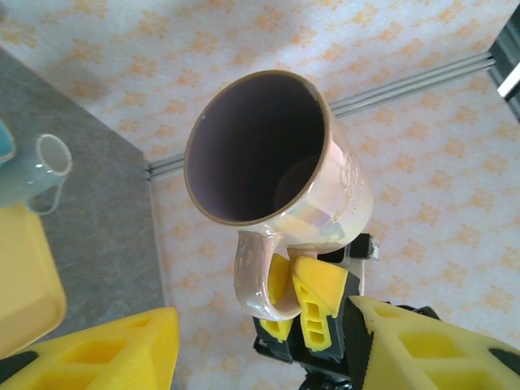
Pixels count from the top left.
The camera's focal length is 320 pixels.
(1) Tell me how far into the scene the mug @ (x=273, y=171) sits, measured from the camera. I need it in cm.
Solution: around 24.2 centimetres
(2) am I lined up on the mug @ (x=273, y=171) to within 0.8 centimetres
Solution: no
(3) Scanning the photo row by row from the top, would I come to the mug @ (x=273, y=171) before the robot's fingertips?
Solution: yes
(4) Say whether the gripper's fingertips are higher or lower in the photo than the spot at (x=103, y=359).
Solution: higher
